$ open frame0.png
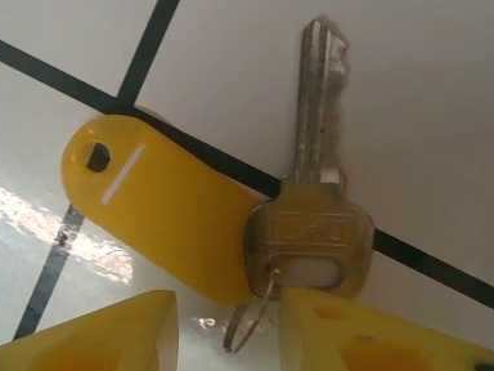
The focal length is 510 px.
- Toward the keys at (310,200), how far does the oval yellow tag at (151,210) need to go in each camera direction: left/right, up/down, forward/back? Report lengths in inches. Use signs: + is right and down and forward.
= (+1.2, -0.1, -0.2)
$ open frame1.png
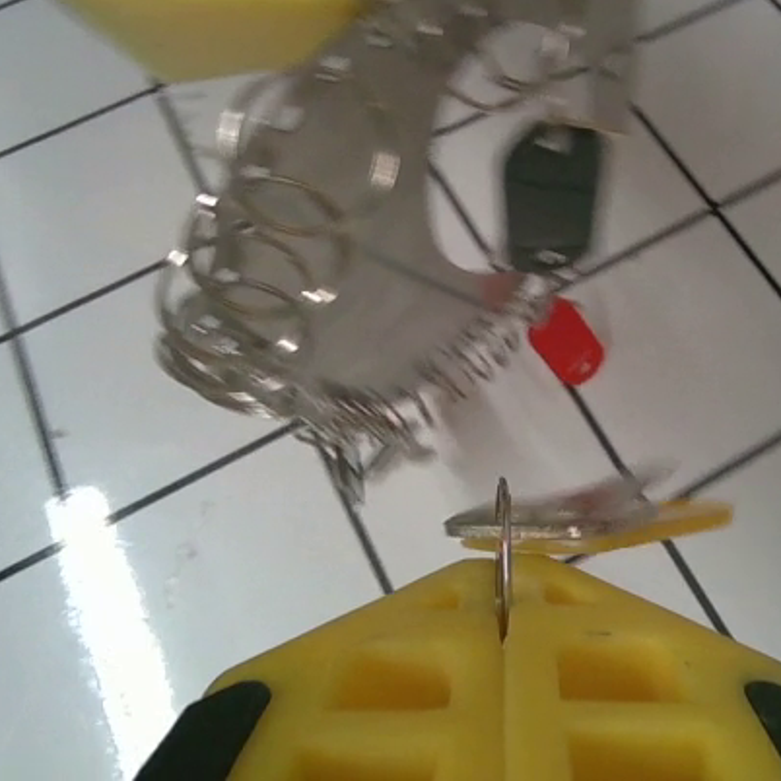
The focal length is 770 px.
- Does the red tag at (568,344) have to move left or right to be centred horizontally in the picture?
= left
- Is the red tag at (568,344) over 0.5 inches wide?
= yes
